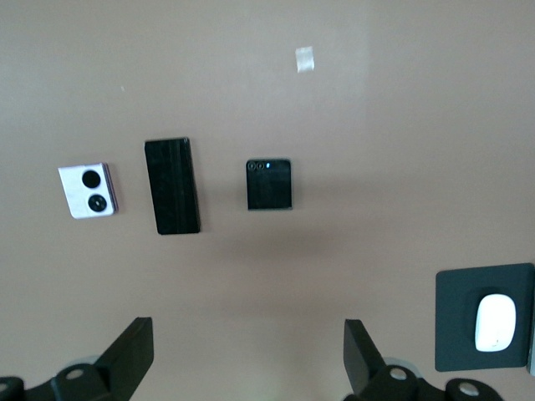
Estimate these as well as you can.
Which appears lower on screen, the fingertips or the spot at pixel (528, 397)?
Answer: the spot at pixel (528, 397)
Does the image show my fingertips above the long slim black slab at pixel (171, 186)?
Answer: no
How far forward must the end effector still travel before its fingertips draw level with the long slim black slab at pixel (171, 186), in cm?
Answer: 36.6
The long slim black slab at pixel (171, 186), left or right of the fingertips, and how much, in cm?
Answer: 14.9 to the left
